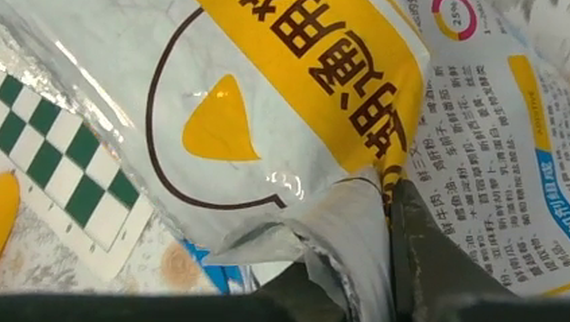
distance from camera to the spot at (210, 228): 5.8 inches
distance the spot at (35, 31) to the spot at (290, 113): 2.7 inches
the spot at (99, 93) depth value: 6.1 inches
depth to the spot at (35, 31): 6.2 inches
